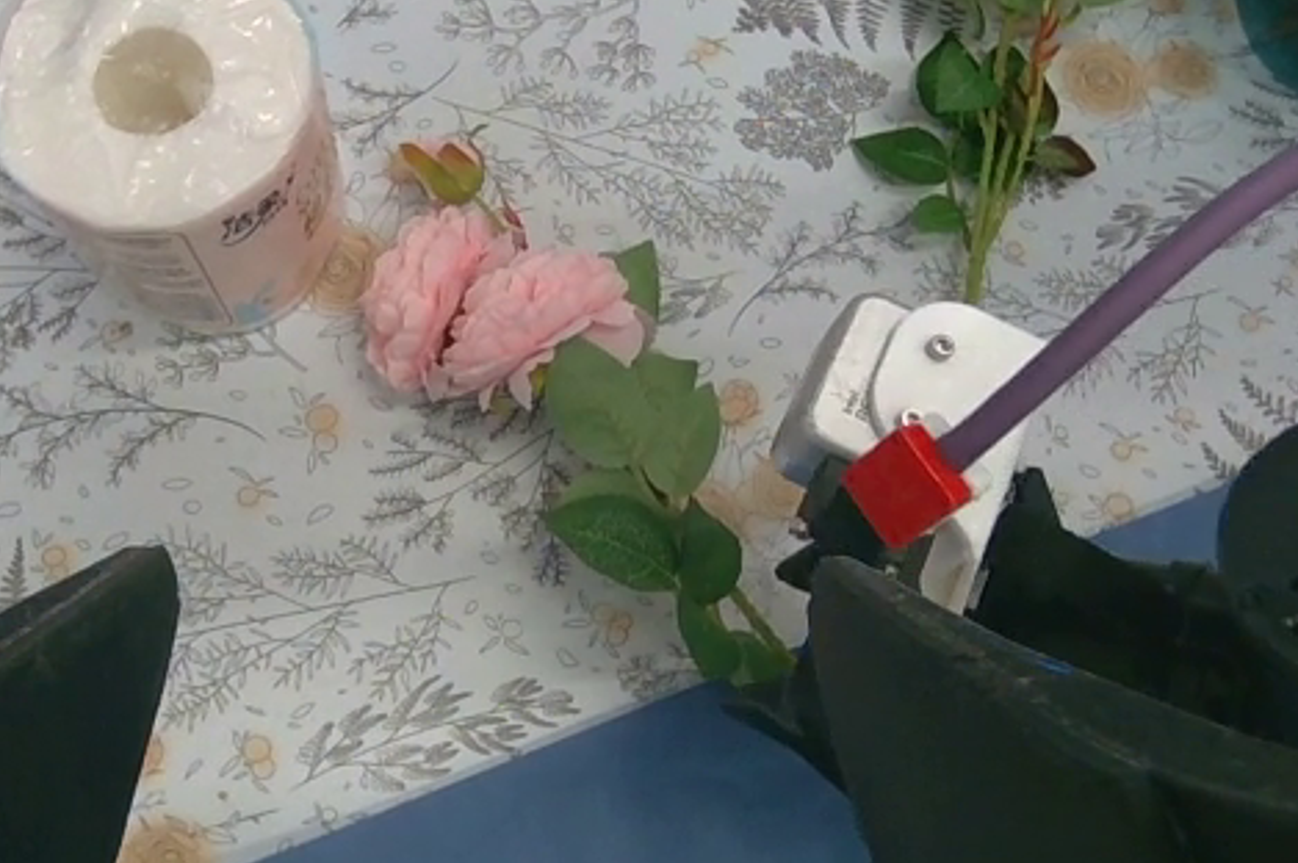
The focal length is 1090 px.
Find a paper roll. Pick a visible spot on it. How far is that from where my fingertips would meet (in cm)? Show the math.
Where the fingertips would meet: pixel (488, 578), depth: about 14.9 cm
Paper roll: pixel (161, 117), depth: about 35.8 cm
Forward = object depth - fingertip depth = 35.8 - 14.9 = 20.9 cm
Right of the fingertips: about -11.0 cm
Down from the fingertips: about -12.7 cm
Distance = sqrt(forward^2 + right^2 + down^2) = sqrt(20.9^2 + (-11.0)^2 + (-12.7)^2) = 26.8 cm
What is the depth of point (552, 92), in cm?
48.0
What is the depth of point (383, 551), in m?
0.429
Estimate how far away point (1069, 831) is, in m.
0.083
